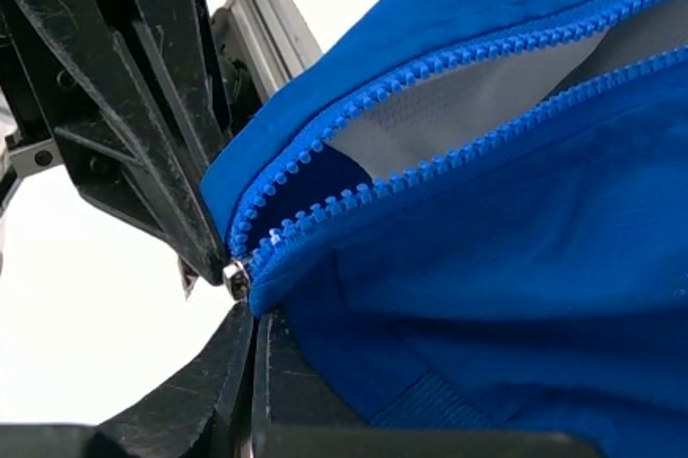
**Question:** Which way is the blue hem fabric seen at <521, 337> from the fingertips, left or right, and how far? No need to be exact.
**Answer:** Right by 3 in.

